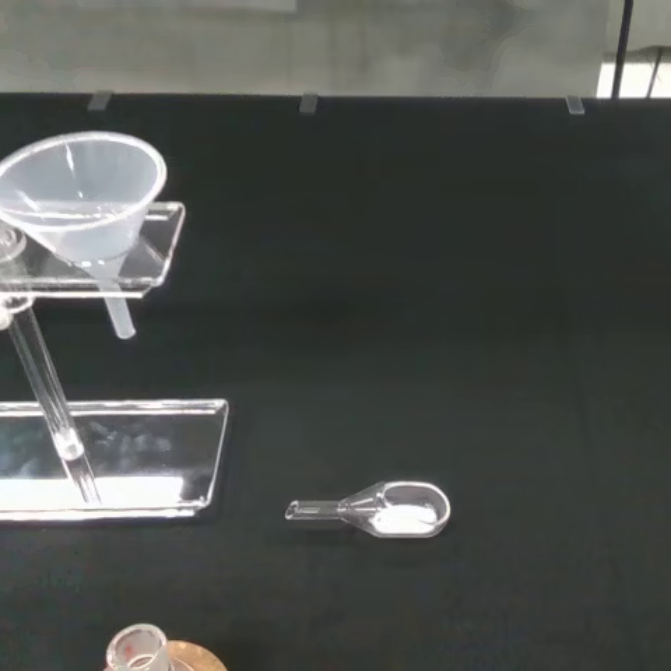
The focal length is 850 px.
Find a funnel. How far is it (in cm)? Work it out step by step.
Pixel: (77, 192)
Endpoints: (0, 162), (142, 224)
Apparent span = sqrt((142 - 0)^2 + (224 - 162)^2) = 155 px
True span ≈ 8.6 cm
Depth = focal length * true span / apparent span = 850 * 8.6 / 155 = 47.2 cm
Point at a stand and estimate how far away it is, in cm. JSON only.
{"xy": [126, 460], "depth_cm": 59.1}
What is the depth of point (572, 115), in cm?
99.7
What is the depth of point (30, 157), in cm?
46.3
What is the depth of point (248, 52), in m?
1.371
